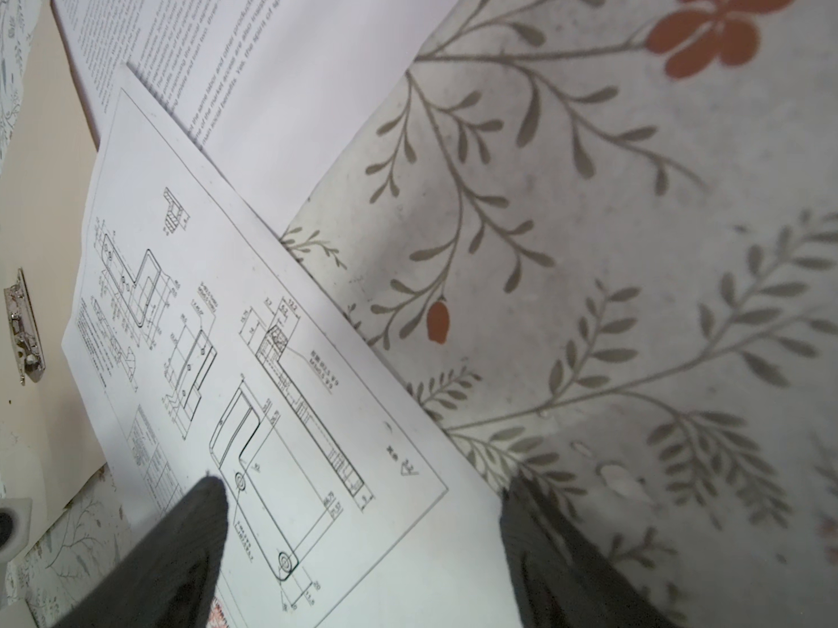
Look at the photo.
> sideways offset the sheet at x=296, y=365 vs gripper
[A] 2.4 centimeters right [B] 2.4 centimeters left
[B] 2.4 centimeters left
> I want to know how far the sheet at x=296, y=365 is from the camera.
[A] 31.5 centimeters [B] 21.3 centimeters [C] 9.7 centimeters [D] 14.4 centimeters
[D] 14.4 centimeters
